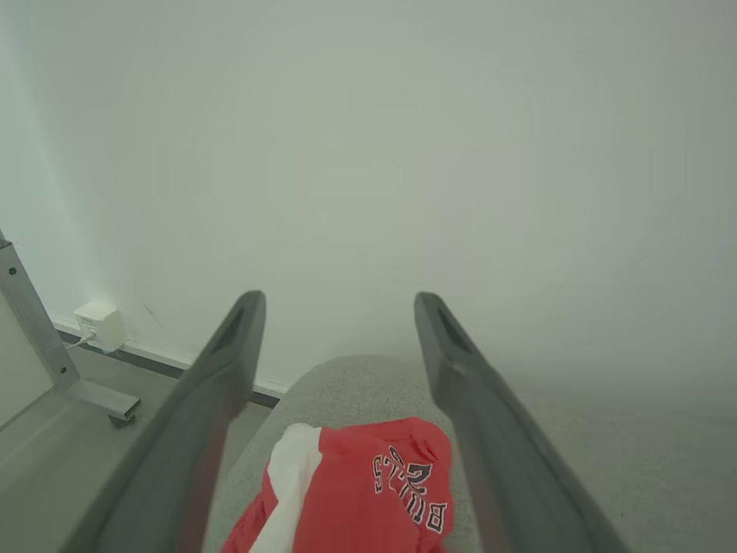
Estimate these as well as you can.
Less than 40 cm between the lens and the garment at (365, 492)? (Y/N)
Y
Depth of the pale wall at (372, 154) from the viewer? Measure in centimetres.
45.1
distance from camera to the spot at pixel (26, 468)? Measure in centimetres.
58.8
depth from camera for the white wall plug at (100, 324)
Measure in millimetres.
703
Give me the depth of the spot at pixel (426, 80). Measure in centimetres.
40.6
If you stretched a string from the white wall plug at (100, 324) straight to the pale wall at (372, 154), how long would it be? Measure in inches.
25.9
